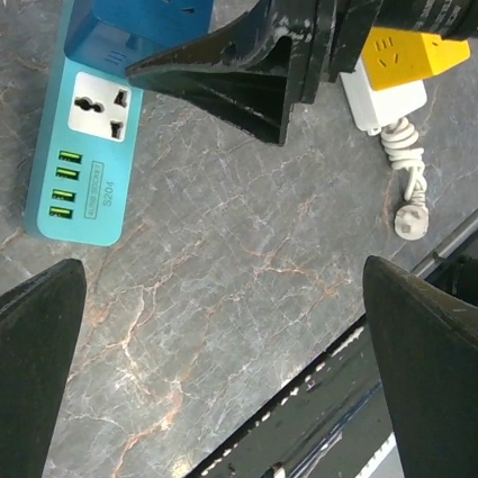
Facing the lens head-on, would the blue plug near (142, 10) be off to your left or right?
right

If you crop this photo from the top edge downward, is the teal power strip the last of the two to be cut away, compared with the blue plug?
yes

